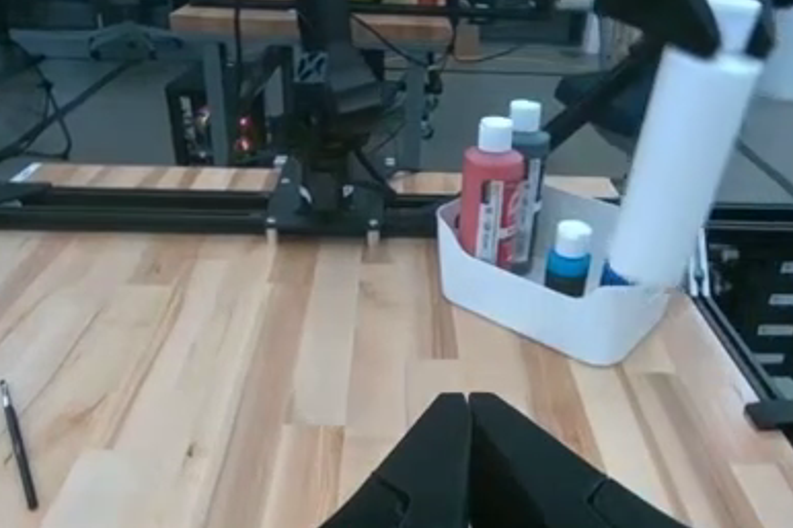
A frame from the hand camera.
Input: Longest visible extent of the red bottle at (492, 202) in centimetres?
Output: 12.1 cm
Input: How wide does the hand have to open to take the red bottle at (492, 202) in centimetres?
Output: 5.2 cm
